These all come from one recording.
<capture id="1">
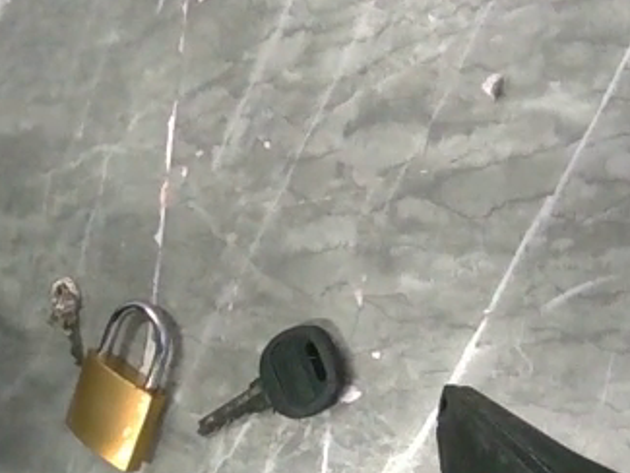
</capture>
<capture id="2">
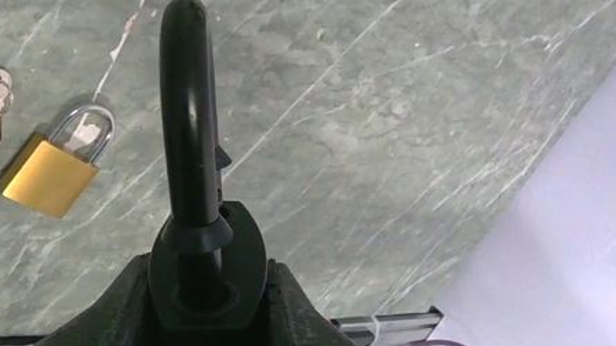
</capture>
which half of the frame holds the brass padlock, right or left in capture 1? Left.
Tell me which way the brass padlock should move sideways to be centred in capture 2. Right.
